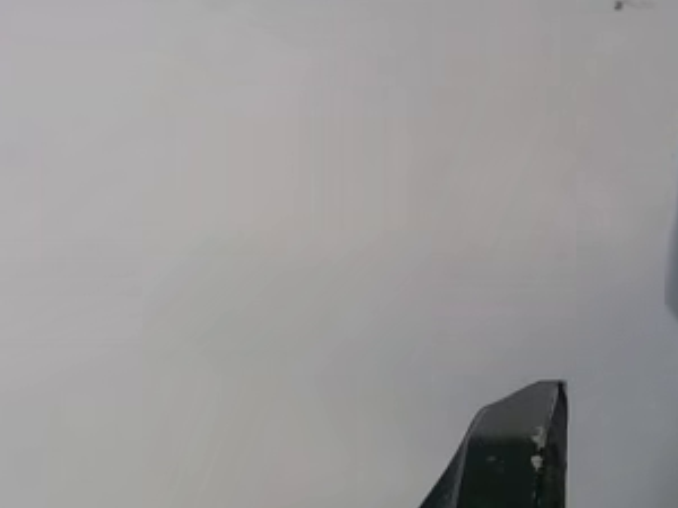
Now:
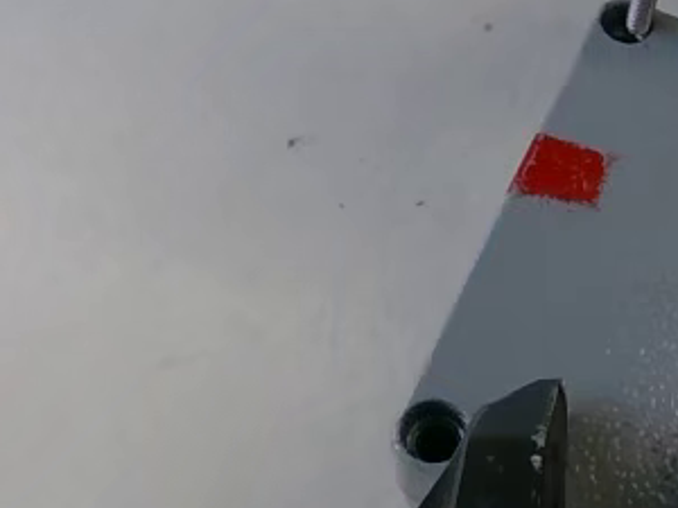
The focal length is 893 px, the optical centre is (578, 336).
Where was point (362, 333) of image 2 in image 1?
out of view
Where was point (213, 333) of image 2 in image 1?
[510, 212]
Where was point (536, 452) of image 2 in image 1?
on the gripper
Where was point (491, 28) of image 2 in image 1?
out of view
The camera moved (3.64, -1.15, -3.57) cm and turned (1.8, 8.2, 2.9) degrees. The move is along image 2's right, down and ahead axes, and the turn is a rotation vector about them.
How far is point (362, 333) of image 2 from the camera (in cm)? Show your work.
Match in image 1: out of view, so can't triangulate
Depth by eye ~ 15.7 cm
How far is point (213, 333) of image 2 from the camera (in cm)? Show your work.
Match in image 1: (510, 212)
Lens distortion: small
Without the rotation = (510, 212) rotated by (-1.8, -8.2, -2.9) degrees = (374, 245)
Parallax in x = 374 - 213 = 161 px
Pixels from centre = 374 - 578 = -204 px
Depth = (focal length * move right - pixels from centre * move ahead) / parallax = (893 * 3.64 - (-204) * (-3.57)) / 161 = (3250.52 - 728.28) / 161 = 2522.24 / 161 = 15.7 cm
